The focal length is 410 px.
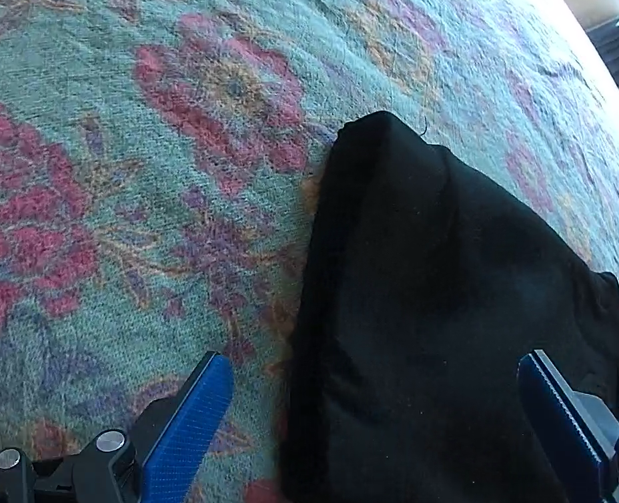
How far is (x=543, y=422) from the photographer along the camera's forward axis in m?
0.082

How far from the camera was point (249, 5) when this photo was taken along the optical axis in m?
0.170

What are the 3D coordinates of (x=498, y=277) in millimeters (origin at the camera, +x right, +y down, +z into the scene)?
(97, 14, 195)

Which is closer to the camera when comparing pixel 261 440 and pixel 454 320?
pixel 261 440

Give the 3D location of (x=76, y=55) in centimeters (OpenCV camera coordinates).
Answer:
(-8.7, -6.8, 11.9)

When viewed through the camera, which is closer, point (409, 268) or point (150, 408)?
point (150, 408)

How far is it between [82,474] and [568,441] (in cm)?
9.9

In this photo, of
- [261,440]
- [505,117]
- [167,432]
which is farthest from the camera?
[505,117]

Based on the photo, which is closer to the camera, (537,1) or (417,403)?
(417,403)

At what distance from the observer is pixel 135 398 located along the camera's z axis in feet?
0.349

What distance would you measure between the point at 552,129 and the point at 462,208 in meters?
0.320

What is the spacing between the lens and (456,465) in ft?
0.470

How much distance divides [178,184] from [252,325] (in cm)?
5.3

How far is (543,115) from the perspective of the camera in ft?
1.284

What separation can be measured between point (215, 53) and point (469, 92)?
8.38 inches

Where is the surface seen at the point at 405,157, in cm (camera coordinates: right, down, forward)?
(4.1, -4.1, 17.2)

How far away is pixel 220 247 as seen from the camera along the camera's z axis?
136 mm

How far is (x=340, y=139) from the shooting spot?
6.95 inches

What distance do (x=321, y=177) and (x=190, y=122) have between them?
0.194ft

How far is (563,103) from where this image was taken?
484 mm

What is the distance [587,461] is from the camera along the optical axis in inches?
2.33

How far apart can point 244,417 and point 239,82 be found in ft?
0.409

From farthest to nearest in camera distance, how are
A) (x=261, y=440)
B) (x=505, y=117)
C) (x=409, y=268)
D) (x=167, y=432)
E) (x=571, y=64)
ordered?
1. (x=571, y=64)
2. (x=505, y=117)
3. (x=409, y=268)
4. (x=261, y=440)
5. (x=167, y=432)
